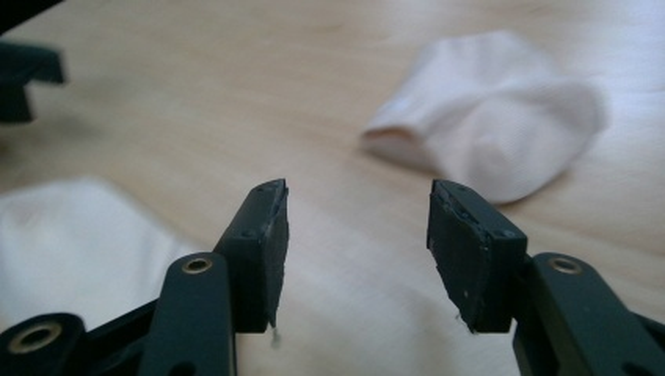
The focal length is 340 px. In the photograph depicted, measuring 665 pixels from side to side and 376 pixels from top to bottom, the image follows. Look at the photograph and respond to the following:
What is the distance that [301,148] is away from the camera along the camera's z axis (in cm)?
19.7

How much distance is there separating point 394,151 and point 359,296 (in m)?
0.076

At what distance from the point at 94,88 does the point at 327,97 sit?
20.3cm

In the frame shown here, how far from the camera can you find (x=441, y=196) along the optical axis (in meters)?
0.094

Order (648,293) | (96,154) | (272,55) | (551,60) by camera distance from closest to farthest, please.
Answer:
(648,293) → (551,60) → (96,154) → (272,55)

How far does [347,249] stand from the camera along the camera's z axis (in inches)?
6.06

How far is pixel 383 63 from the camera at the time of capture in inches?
9.11

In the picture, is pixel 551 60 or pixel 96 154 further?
pixel 96 154

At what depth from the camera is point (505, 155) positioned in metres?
0.148

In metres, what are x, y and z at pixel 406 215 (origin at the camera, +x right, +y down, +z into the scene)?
(0.035, 0.012, 0.159)

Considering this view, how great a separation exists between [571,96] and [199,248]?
0.610 ft

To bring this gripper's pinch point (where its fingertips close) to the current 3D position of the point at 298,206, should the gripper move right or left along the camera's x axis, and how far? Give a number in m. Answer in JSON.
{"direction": "left", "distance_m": 0.025}

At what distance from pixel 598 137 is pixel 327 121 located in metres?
0.140

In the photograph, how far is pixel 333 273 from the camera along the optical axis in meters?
0.148

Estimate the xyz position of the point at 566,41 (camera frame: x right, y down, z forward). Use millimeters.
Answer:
(148, -92, 211)

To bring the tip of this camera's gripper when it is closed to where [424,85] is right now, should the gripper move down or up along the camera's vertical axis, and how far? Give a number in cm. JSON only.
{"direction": "up", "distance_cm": 6.1}

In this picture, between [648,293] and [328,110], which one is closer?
[648,293]

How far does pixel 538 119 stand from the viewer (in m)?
0.152

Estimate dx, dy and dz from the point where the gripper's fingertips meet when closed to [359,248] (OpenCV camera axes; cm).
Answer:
(0.4, 1.8, 4.1)

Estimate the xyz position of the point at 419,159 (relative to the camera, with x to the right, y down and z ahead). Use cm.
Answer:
(4.4, -1.5, 17.0)

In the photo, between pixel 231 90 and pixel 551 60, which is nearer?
pixel 551 60

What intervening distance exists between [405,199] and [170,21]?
0.309 meters

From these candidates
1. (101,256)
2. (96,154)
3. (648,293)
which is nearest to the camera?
(648,293)

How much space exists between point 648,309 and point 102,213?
253 mm

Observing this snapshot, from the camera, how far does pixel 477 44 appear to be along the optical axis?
183 mm

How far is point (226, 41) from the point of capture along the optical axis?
0.287 meters

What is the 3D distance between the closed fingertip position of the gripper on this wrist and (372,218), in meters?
0.050
